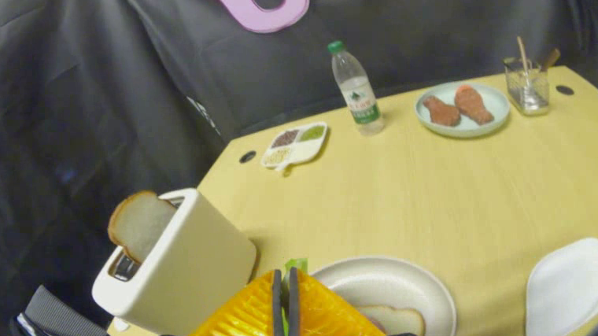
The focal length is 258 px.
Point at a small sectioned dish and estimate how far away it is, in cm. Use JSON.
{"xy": [296, 144], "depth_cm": 64.1}
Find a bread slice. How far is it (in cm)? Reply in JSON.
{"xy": [139, 224], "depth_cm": 27.6}
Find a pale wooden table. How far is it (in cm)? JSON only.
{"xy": [449, 195], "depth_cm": 34.3}
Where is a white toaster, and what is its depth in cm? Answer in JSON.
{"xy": [182, 270], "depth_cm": 25.3}
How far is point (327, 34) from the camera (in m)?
0.69
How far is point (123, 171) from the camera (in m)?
0.80
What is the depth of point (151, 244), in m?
0.28
